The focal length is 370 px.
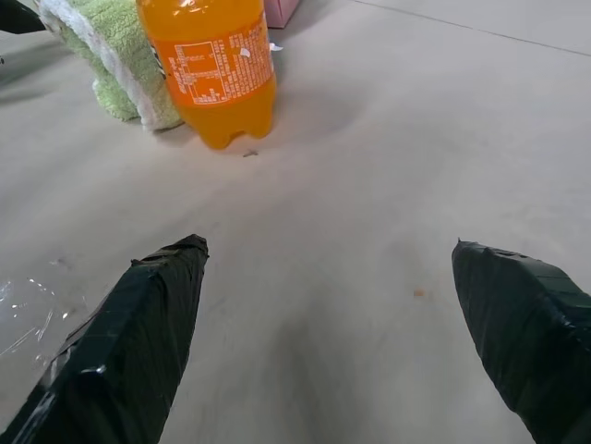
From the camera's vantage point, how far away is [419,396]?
4.43 inches

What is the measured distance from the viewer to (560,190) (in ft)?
0.514

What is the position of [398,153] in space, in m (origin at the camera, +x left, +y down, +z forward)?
(-0.055, -0.035, 0.186)

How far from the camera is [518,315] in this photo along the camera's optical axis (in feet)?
0.235

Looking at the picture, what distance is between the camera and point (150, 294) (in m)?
0.068

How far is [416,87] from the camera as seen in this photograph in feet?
0.721

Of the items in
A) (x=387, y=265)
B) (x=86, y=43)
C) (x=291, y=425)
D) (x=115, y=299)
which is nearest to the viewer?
(x=115, y=299)

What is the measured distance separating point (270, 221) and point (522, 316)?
0.114 metres

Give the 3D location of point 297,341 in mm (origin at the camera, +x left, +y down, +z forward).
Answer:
(-3, 43, 131)

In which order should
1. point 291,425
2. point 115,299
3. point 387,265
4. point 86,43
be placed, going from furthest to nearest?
point 86,43 → point 387,265 → point 291,425 → point 115,299

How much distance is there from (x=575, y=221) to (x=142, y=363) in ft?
0.545

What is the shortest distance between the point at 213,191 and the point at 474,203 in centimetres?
12.4

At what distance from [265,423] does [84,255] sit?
116mm

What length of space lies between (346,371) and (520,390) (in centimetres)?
6.1

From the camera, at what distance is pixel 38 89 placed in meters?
0.291

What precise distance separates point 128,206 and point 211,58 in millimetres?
86

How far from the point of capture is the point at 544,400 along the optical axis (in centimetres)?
6.4

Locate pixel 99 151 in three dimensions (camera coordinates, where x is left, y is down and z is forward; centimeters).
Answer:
(11.9, -4.4, 22.5)

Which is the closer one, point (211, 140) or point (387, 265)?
point (387, 265)

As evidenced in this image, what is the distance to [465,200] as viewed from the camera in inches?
6.32

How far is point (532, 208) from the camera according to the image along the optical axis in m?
0.153

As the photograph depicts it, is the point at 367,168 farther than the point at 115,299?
Yes
